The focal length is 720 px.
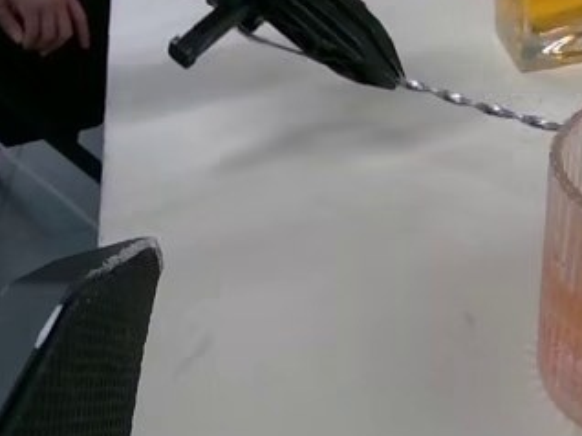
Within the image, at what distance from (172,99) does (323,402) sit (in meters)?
0.225

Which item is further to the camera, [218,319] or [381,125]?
[381,125]

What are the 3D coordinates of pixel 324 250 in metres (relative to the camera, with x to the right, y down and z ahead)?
(0.015, 0.014, 0.311)

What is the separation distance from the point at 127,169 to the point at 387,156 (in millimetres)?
133

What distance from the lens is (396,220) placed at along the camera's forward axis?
1.040ft

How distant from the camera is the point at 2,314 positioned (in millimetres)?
72

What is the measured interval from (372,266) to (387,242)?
0.049 ft

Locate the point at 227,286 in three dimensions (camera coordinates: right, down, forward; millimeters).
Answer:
(-26, 29, 305)

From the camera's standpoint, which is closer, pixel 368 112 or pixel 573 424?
pixel 573 424

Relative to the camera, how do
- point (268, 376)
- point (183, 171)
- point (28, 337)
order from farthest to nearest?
point (183, 171) > point (268, 376) > point (28, 337)

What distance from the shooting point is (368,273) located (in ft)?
0.975

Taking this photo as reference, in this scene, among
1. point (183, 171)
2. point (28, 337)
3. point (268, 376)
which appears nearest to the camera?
point (28, 337)

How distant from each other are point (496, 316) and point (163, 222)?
0.159m

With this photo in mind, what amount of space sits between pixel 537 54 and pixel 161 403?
0.269 meters

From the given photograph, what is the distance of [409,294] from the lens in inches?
11.24

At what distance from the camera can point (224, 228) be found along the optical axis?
1.088 ft

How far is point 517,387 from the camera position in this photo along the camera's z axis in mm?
247

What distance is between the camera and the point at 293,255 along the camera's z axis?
312 millimetres

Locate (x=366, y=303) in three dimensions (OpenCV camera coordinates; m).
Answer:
(0.031, 0.034, 0.286)

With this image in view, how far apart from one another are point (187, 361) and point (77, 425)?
0.206 meters

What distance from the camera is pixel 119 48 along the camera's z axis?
0.476 meters

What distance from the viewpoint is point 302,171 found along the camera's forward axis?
0.353 metres
